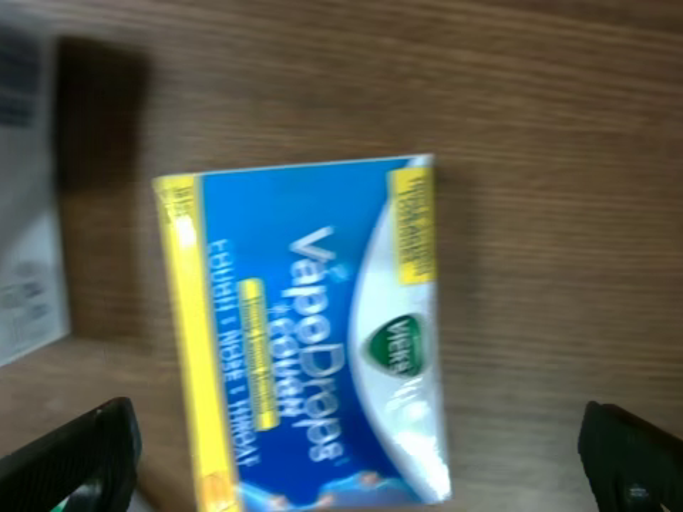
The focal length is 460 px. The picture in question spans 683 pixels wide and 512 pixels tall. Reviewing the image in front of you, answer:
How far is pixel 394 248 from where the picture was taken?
135 mm

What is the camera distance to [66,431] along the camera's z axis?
0.256 feet

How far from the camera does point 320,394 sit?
5.57 inches

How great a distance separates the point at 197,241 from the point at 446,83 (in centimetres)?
9.9

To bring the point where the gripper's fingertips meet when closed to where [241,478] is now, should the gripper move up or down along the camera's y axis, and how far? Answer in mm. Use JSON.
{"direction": "down", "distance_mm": 36}

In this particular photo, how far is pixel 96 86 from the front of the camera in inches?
6.41

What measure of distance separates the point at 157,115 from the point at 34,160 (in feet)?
0.133

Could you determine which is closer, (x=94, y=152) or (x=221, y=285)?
(x=221, y=285)

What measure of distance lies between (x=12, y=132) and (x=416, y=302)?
13.2 cm

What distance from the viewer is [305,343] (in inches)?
5.49

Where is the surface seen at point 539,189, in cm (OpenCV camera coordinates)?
(7.2, -2.4, 16.1)

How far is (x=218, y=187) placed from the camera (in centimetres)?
13.8

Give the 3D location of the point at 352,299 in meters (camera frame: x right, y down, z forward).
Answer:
(0.003, 0.013, 0.137)

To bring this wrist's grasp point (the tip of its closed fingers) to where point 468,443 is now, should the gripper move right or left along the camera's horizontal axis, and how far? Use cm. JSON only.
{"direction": "right", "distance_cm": 4.3}

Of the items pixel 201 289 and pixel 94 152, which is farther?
pixel 94 152

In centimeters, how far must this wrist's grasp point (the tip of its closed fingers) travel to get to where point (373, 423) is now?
5.1

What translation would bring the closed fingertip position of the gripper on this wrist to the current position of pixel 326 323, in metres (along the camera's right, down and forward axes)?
(-0.010, -0.014, 0.043)

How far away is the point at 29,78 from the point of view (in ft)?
0.488

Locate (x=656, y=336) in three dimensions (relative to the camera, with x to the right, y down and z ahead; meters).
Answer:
(0.119, 0.031, 0.166)

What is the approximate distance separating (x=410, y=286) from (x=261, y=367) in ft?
0.169

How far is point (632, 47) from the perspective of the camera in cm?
15.4

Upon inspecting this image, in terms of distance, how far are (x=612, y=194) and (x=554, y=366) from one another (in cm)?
6.7

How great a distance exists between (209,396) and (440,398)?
3.26 inches

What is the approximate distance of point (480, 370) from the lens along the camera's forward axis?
17.0 cm

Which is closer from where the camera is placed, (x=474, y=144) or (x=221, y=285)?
(x=221, y=285)
